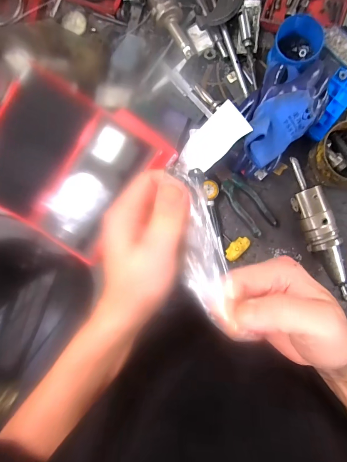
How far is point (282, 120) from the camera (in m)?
0.491
